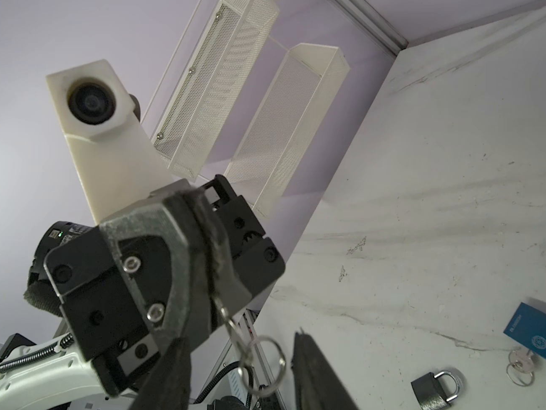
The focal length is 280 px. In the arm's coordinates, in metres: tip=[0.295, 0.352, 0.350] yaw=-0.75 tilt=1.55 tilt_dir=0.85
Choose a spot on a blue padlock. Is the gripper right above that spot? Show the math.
Blue padlock: pixel (535, 329)
Where the gripper would land: (235, 349)
Offset right in the picture ≈ 0.031 m
Offset up in the picture ≈ 0.109 m
Picture right, in the arm's axes = (cos(yaw), sin(yaw)) = (cos(-0.75), sin(-0.75)) = (0.732, -0.682)
Picture up, in the arm's axes = (-sin(yaw), cos(yaw)) = (0.682, 0.732)
Move = offset right · picture right + offset up · picture up = 0.031 · (0.732, -0.682) + 0.109 · (0.682, 0.732) = (0.097, 0.059) m
Target = tip + move = (0.295, 0.352) + (0.097, 0.059) = (0.392, 0.411) m
Length of the move = √(0.097² + 0.059²) = 0.114 m
Lined up (within 0.02 m)? 0.114 ≥ 0.02, so no
